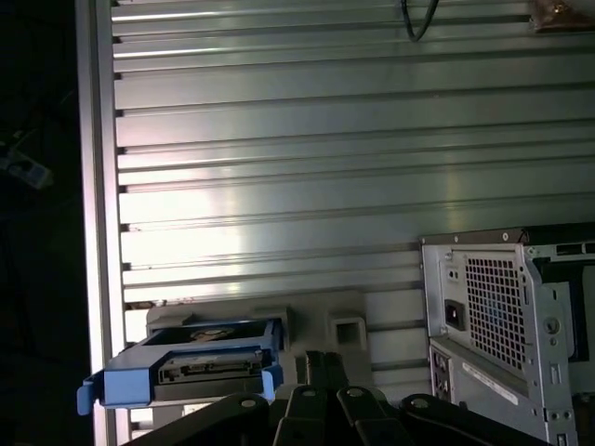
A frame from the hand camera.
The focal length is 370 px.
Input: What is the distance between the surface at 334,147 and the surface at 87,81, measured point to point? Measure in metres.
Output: Somewhere around 0.264 metres.
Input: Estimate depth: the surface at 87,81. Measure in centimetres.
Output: About 37.7 centimetres from the camera.
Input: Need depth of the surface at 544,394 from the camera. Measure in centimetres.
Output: I'd estimate 20.3 centimetres.
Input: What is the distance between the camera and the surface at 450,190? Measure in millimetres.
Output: 384 millimetres or so.
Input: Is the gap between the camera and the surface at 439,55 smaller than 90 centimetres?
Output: yes
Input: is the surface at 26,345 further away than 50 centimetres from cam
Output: yes
